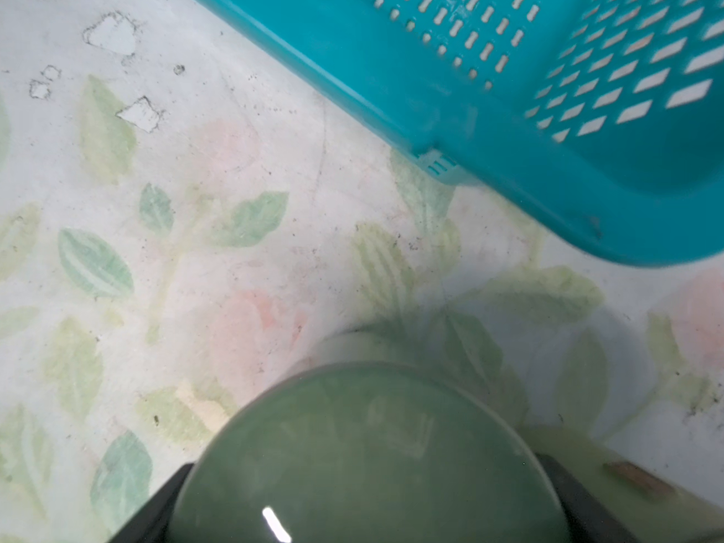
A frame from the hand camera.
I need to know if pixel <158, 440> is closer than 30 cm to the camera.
Yes

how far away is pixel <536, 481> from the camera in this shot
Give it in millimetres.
71 mm

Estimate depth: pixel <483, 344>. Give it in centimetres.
17.1 cm

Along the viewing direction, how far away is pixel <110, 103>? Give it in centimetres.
15.4 cm

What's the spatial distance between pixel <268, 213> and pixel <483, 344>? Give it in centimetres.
11.0 cm

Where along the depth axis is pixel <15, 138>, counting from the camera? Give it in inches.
5.9 in

